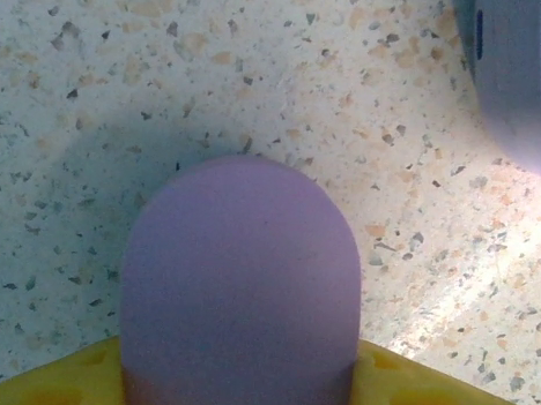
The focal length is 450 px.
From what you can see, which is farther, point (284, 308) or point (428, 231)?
point (428, 231)

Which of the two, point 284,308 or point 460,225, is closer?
point 284,308

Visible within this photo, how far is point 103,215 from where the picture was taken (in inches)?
3.59

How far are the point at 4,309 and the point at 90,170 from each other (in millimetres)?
37

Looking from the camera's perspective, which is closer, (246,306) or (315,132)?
(246,306)

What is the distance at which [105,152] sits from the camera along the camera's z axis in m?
0.089

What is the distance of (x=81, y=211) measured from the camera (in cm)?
9.1

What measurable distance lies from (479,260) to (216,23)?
0.076 m

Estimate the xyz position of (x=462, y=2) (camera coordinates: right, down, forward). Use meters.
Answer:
(0.038, -0.039, 0.091)

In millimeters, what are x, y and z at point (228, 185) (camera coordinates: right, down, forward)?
(-7, -3, 70)

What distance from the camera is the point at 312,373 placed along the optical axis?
0.075 m

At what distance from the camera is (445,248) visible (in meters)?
0.102

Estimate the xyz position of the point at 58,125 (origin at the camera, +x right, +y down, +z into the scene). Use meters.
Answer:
(-0.042, -0.015, 0.086)

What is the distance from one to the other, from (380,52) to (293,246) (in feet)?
0.150

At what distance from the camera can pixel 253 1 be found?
0.284 ft

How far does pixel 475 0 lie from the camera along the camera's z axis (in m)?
0.087

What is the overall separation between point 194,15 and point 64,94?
0.098 feet

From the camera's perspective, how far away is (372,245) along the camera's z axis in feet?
0.327

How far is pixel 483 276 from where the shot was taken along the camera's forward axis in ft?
0.343

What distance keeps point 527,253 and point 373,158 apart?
4.2 centimetres

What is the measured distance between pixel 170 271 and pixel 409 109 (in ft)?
0.193
